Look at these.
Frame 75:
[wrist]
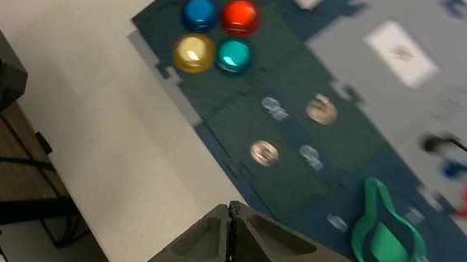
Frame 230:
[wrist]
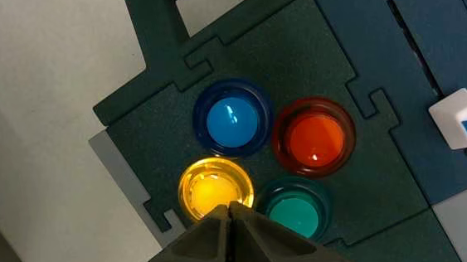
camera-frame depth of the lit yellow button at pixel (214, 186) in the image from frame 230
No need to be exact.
approx. 0.15 metres
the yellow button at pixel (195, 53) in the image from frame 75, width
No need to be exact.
approx. 0.03 metres
